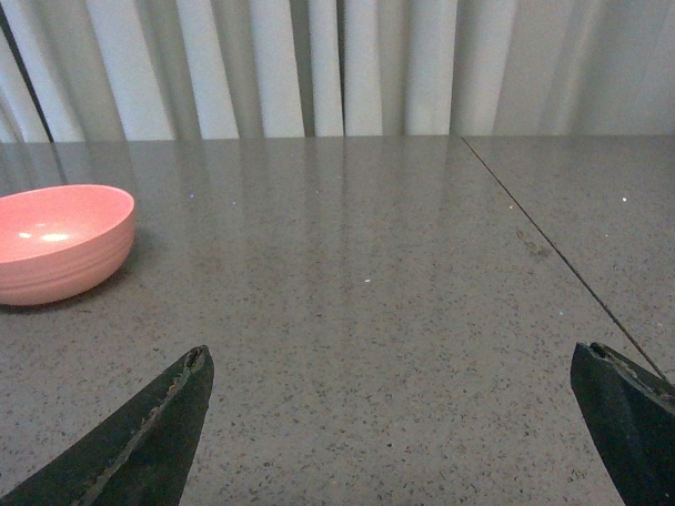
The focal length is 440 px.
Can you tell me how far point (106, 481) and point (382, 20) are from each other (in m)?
0.704

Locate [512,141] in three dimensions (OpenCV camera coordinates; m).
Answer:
(0.271, -0.173, 0.681)

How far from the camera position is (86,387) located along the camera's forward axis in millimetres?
256

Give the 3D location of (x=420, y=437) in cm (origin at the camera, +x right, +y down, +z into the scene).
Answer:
(4.2, 9.5, 22.4)

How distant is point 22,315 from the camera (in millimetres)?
313

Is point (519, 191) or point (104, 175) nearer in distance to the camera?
point (519, 191)

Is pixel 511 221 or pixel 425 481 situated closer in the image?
pixel 425 481

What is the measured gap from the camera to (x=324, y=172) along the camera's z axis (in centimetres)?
57.7

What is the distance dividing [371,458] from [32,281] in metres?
0.239

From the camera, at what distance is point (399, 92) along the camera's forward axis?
0.719m

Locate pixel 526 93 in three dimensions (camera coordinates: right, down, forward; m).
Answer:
(0.307, -0.259, 0.711)

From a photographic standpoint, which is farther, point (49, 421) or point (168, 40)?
point (168, 40)

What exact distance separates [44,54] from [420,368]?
0.733 meters

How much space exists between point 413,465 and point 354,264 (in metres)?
0.188

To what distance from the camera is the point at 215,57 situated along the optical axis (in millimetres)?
669

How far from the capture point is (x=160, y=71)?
27.07 inches

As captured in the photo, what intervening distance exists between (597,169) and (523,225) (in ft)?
0.754

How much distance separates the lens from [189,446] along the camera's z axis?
8.8 cm

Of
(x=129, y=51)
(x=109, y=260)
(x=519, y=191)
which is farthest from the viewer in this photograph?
(x=129, y=51)

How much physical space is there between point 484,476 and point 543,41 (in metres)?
0.681

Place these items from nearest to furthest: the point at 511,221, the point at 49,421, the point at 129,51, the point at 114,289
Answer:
the point at 49,421
the point at 114,289
the point at 511,221
the point at 129,51

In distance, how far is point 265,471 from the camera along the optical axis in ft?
0.688

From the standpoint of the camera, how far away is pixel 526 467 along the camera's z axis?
20.8 cm
